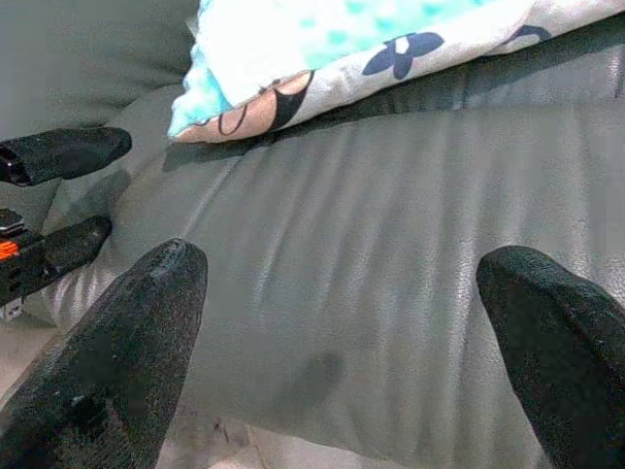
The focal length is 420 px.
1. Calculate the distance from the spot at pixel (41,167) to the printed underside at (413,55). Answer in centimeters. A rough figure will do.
21
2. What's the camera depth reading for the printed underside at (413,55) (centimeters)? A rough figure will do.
23
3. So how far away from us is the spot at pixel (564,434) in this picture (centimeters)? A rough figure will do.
7
